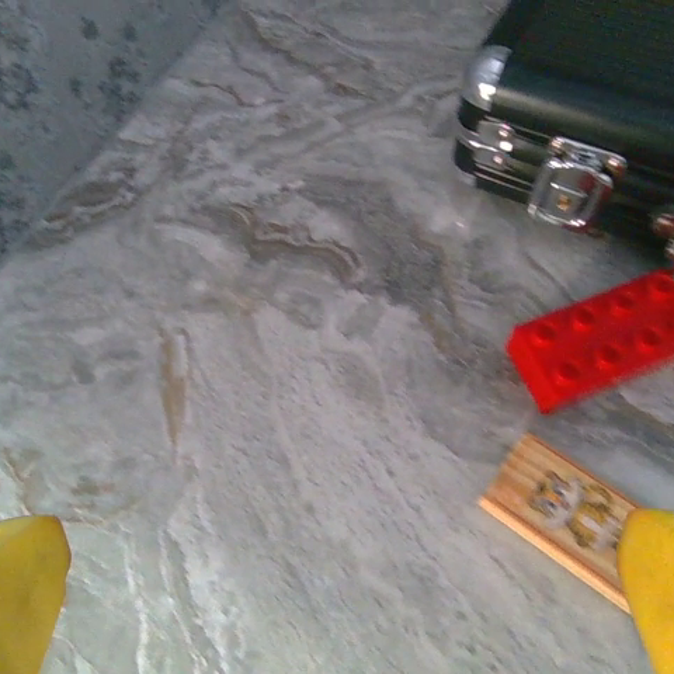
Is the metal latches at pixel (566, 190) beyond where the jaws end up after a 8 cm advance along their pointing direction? yes
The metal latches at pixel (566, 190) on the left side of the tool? no
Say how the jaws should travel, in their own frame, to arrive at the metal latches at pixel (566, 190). 8.5 cm right, then 3.3 cm up, then 14.1 cm forward
